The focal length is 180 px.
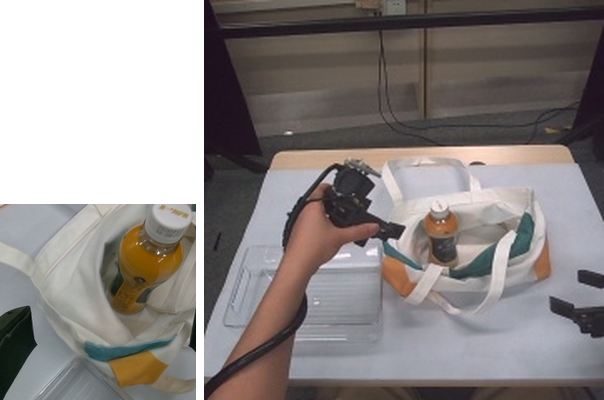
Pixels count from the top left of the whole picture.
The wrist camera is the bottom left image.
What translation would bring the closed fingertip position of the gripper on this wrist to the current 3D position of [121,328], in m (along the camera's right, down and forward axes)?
(0.018, 0.022, 0.082)

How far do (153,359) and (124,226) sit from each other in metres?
0.158

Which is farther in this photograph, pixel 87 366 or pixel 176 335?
pixel 87 366

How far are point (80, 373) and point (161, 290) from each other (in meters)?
0.175

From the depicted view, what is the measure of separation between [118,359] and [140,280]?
77 mm

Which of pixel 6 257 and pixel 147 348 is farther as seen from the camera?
pixel 6 257

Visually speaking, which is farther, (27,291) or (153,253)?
(27,291)

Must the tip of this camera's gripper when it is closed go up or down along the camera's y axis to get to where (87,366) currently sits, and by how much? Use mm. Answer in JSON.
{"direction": "down", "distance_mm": 80}

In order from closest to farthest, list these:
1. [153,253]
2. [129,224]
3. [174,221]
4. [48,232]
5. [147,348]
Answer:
[174,221] → [153,253] → [147,348] → [129,224] → [48,232]

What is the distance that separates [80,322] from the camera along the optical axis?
205mm

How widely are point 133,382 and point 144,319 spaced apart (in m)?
0.115

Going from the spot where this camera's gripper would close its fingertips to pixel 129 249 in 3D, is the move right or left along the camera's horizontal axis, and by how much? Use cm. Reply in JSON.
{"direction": "right", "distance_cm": 2.0}

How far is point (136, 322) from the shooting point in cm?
26.8

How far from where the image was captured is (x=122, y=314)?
0.886 ft

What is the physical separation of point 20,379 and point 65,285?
133 millimetres

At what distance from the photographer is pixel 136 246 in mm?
152

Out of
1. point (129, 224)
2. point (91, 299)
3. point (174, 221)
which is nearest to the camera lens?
point (174, 221)

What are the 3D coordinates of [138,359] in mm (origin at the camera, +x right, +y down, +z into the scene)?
(38, 54, 167)

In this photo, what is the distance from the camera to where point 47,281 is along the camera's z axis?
248 millimetres

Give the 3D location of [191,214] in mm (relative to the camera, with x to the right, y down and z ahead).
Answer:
(67, -62, 126)

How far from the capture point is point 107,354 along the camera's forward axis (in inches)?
6.37

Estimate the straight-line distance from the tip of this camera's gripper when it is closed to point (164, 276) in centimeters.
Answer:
7.6

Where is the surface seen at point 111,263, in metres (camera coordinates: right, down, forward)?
(0.019, -0.053, 0.244)

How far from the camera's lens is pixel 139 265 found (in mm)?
155

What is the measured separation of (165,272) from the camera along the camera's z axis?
6.12 inches

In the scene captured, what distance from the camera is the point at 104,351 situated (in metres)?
0.157

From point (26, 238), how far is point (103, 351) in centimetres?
24.5
